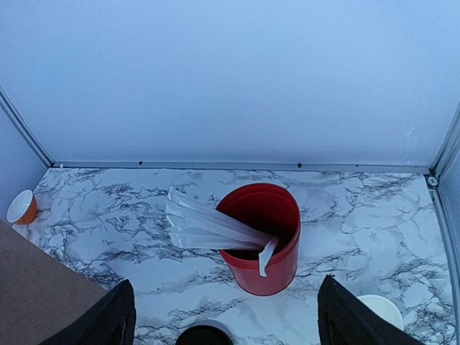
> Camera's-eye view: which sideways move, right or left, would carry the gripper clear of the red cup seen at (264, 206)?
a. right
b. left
b
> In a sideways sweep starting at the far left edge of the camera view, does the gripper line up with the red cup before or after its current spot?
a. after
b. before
a
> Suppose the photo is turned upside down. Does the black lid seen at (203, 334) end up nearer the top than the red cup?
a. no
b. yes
b
